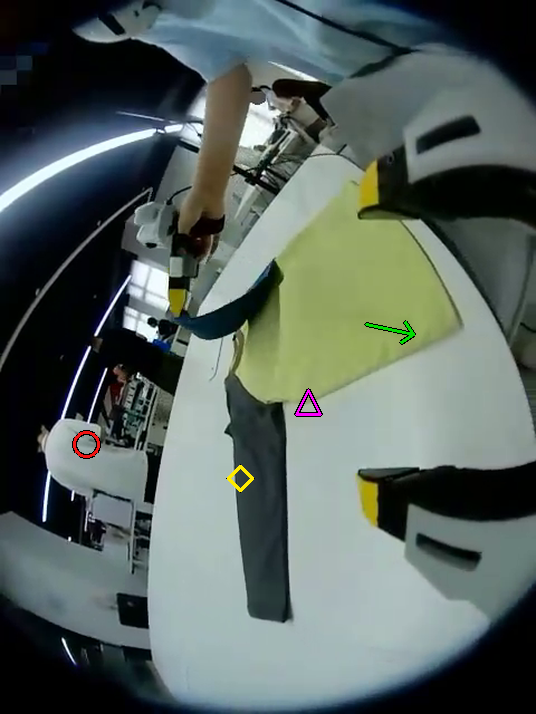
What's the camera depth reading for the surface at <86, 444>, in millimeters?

1007 millimetres

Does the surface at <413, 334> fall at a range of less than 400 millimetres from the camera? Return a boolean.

true

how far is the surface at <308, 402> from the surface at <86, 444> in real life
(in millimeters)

1413 millimetres

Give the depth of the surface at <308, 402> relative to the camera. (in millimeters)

264 millimetres

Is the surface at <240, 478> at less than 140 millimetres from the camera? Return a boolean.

false

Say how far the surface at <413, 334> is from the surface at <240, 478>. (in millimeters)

303 millimetres

